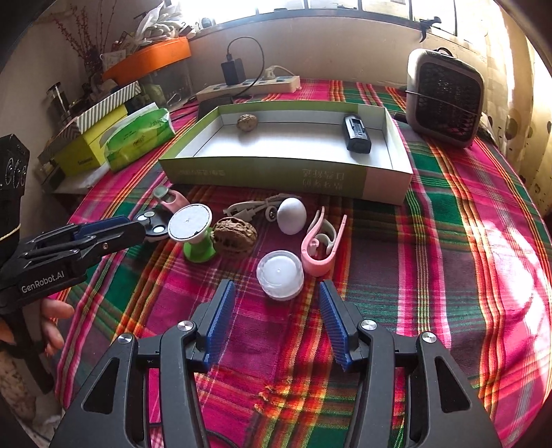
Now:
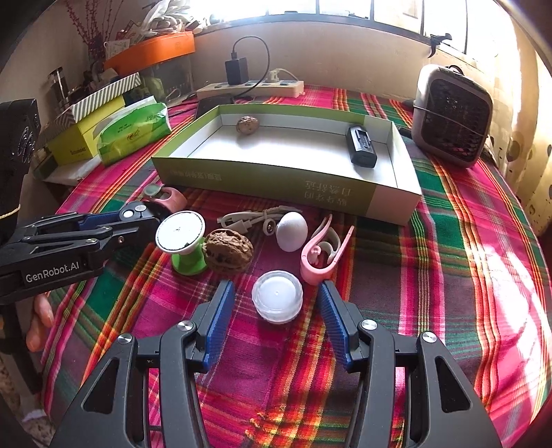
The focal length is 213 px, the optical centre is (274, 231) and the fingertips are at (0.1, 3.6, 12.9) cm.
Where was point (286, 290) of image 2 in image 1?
[289, 269]
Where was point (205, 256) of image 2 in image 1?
[214, 242]
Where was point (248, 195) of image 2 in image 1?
[251, 187]
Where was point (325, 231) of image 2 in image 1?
[320, 224]
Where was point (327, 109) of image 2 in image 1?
[323, 101]
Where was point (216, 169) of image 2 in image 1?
[220, 165]
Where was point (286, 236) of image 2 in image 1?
[287, 220]
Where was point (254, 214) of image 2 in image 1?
[257, 203]
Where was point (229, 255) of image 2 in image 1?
[235, 239]
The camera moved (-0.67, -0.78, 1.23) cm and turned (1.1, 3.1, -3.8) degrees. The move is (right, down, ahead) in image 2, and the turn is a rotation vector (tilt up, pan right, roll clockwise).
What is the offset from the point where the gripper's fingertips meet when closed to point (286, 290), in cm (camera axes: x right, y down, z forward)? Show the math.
In image 1: (289, 269)
Lens distortion: too large to triangulate
Depth ~ 11.0 cm
Right of the camera ~ 0.6 cm
Down from the camera ~ 3.2 cm
From the fingertips = (right, down, depth) - fingertips = (0.6, 3.2, 11.0) - (0.1, 3.6, 12.9) = (0.5, -0.4, -1.9) cm
Between the fingers? yes
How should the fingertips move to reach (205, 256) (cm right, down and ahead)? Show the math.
In image 1: (214, 242)
Lens distortion: small
With the camera's turn undone = (214, 242) rotated by (-1.1, -3.1, 3.8) degrees = (201, 242)
Shift in y = 242 - 256 = -14 px
Pixels from centre = 242 - 231 = 11 px
Depth = (focal length * move down - pixels from centre * move ahead) / shift = (213 * (-0.78) - 11 * 1.23) / (-14) = (-166.14 - 13.53) / (-14) = -179.67 / (-14) = 12.8 cm
Right of the camera ~ -4.4 cm
Down from the camera ~ 1.6 cm
From the fingertips = (right, down, depth) - fingertips = (-4.4, 1.6, 12.8) - (0.1, 3.6, 12.9) = (-4.5, -2.0, -0.1) cm
Between the fingers? no
